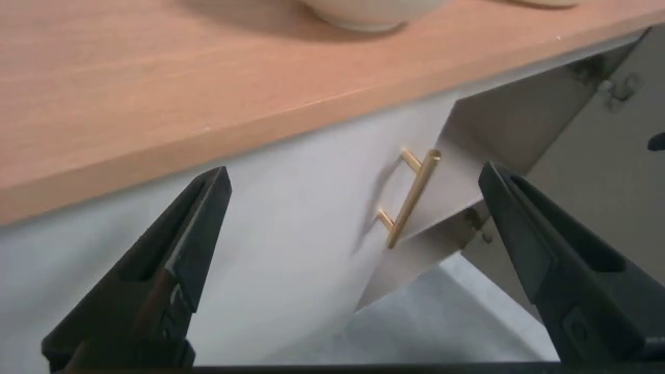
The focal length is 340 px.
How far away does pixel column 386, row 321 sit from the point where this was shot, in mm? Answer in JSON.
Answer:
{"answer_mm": 918}
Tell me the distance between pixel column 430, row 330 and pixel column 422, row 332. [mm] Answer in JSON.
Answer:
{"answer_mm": 27}
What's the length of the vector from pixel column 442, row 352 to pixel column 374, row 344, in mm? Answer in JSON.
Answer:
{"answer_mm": 191}
